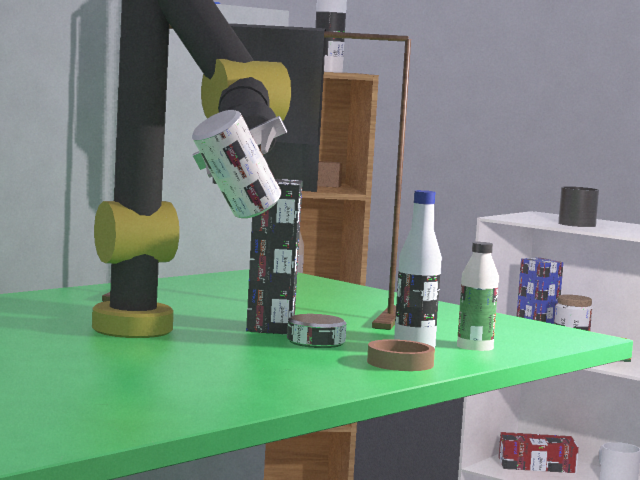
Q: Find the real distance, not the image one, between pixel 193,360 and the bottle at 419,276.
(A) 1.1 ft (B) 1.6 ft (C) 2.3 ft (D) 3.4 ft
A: A
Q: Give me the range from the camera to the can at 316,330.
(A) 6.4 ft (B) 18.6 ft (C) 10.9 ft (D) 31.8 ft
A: A
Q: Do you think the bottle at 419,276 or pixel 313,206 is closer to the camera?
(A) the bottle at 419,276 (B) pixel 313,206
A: A
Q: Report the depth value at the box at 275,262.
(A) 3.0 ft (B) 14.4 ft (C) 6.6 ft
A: C
